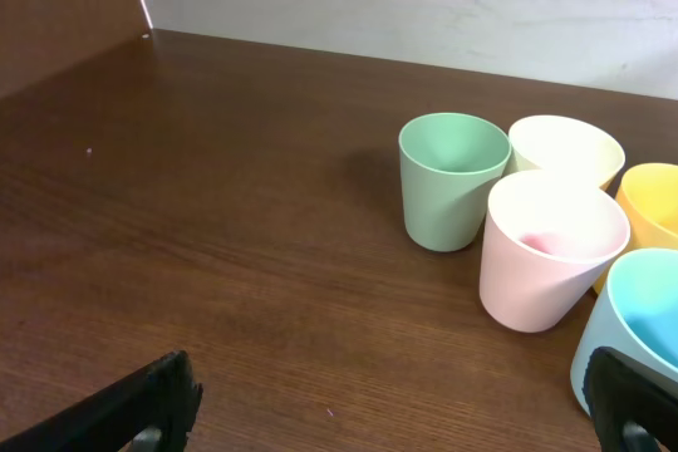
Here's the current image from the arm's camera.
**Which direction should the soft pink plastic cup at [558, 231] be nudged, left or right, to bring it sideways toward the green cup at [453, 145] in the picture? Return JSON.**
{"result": "left"}

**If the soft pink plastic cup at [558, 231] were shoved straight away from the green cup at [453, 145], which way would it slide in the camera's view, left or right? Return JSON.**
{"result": "right"}

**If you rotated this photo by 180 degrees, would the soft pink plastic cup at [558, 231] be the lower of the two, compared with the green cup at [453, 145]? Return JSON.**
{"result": "no"}

